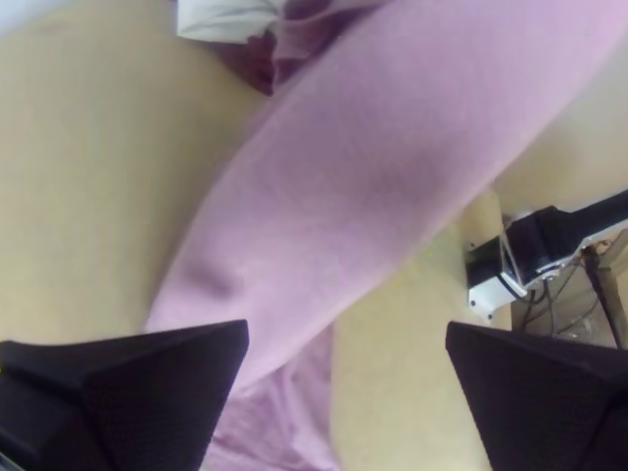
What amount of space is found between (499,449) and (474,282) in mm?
356

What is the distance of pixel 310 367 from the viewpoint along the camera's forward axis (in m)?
0.242

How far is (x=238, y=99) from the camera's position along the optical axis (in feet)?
1.107

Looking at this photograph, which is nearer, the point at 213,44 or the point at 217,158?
the point at 217,158

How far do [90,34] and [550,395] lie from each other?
0.453m

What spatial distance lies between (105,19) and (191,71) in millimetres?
153

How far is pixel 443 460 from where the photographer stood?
0.255 m

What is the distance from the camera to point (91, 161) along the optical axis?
0.222 m

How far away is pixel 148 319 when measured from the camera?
0.198m

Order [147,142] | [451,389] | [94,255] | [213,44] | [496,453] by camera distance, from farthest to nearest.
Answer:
1. [213,44]
2. [451,389]
3. [147,142]
4. [94,255]
5. [496,453]

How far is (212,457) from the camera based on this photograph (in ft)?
0.573

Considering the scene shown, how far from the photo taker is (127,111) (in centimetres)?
25.8

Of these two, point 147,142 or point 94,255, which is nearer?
point 94,255

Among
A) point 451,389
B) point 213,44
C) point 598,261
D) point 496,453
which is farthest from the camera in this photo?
point 598,261

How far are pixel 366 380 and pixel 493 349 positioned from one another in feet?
0.675

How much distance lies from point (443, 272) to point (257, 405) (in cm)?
26.9

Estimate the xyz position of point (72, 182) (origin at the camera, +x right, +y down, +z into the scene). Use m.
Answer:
(-0.184, -0.041, 0.206)

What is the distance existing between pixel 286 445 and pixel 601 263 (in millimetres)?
1059

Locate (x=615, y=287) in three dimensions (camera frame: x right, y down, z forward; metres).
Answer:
(1.048, 0.177, 0.821)

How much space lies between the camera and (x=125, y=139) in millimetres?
246

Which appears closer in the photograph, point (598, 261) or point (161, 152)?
point (161, 152)

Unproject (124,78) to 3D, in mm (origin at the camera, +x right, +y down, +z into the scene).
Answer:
(-189, -154, 270)

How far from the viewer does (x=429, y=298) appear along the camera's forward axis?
1.139ft
